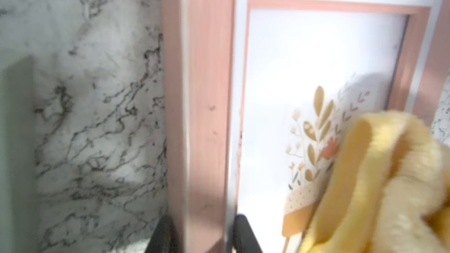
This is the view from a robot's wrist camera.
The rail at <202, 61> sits seven centimetres from the gripper's fingertips.
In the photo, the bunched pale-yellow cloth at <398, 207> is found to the right of the gripper.
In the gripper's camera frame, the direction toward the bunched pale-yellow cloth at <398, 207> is up.
